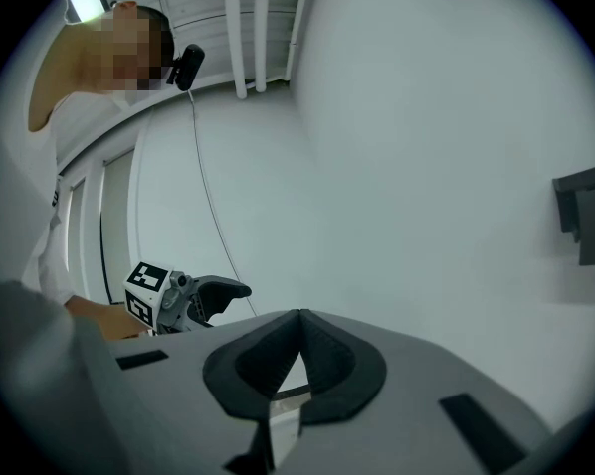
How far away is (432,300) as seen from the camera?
38.6 cm

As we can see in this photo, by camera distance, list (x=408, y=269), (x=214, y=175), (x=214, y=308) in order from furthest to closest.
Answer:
(x=214, y=175)
(x=408, y=269)
(x=214, y=308)

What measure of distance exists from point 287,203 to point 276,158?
1.204 ft

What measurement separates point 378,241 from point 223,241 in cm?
90.1

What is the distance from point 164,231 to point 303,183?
106.3cm

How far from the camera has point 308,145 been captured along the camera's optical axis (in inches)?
42.95

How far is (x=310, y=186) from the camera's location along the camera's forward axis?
1.050m

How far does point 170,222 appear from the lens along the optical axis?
0.876 meters

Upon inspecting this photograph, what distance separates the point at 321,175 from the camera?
104.9 centimetres

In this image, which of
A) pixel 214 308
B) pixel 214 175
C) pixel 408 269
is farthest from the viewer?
pixel 214 175

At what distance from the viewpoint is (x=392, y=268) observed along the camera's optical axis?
581mm

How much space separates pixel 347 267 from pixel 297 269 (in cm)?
35.4

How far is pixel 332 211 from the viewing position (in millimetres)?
1038

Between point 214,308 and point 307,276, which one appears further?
point 307,276

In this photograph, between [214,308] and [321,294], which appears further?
[321,294]

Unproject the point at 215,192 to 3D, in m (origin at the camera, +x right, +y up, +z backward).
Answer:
(-0.571, 0.313, -0.945)

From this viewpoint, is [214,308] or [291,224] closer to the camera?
[214,308]

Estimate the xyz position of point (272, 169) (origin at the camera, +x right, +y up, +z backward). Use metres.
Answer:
(-0.185, 0.494, -1.021)

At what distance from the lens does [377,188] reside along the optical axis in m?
0.571

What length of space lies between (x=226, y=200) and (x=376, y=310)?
1.159m

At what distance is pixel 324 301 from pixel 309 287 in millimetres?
147

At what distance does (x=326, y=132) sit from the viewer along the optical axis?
0.827 metres

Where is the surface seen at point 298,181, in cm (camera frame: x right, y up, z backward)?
(1.0, 40.6, -104.1)
